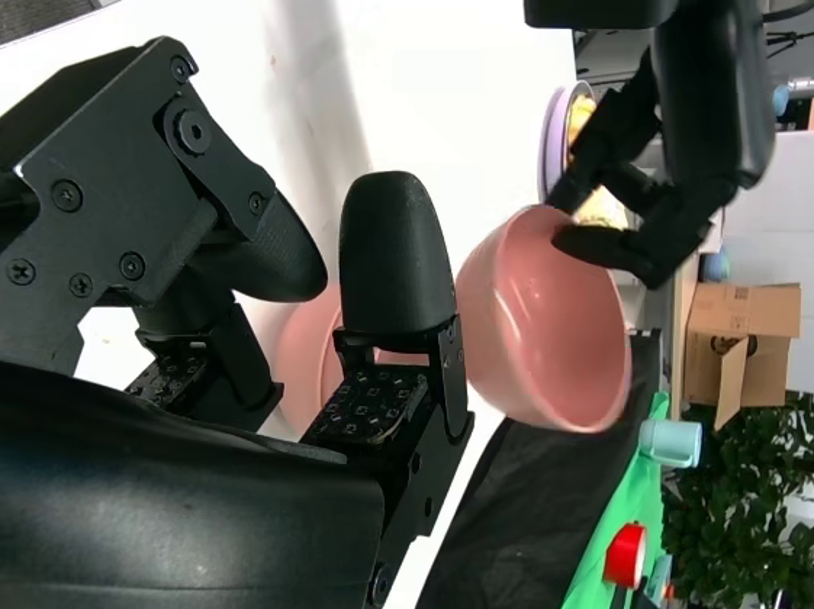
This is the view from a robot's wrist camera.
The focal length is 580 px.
Prompt: Compared with 100 mm, is the cardboard box near (745, 326) narrower? Reply YES or NO.
Response: NO

Prompt: Quick one: is the plant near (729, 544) farther from the lens than the cardboard box near (745, 326), or closer?
Response: farther

Prompt: If the robot picked up the plant and carried it over to the cardboard box near (745, 326), would it move up or down in the image?
Response: up

